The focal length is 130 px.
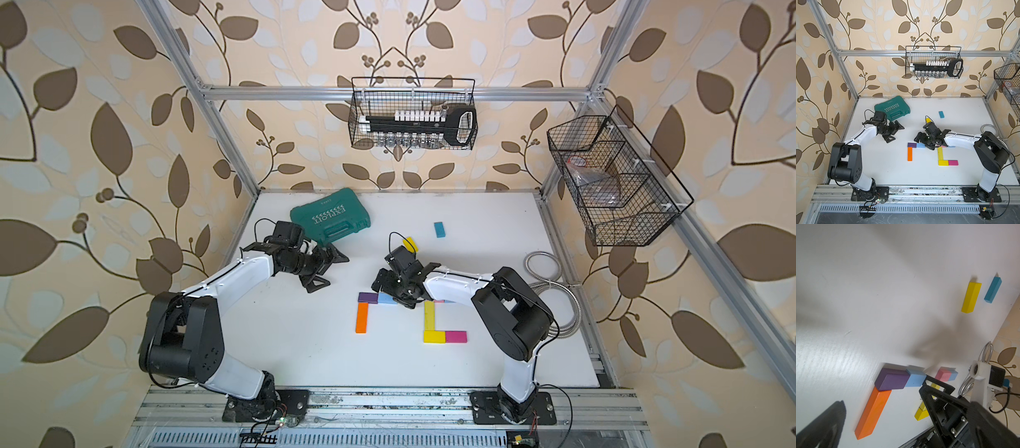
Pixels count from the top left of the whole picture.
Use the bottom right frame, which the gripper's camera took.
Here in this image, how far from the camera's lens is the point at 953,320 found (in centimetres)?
28.8

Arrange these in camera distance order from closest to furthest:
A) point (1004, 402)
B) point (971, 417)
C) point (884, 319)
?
point (971, 417) → point (884, 319) → point (1004, 402)

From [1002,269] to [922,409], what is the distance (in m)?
0.427

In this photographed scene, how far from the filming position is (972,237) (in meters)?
0.217

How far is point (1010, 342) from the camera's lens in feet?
2.217

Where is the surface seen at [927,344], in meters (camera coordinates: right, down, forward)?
(0.039, 0.016, 0.257)

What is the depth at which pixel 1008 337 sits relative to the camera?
0.686 m

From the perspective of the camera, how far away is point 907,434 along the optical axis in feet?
1.248

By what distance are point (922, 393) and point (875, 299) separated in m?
0.152

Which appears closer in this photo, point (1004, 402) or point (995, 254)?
point (995, 254)

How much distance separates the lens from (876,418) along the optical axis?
0.706ft

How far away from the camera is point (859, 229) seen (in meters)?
0.110

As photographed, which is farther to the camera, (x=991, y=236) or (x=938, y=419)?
(x=991, y=236)

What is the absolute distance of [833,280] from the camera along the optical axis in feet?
0.368

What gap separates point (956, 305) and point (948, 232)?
13.1 centimetres

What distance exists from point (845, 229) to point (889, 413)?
0.285m

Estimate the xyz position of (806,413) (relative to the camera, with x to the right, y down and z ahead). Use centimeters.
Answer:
(-11.7, 8.4, 14.5)

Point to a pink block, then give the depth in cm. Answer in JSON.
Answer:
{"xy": [942, 375], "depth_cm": 34.1}
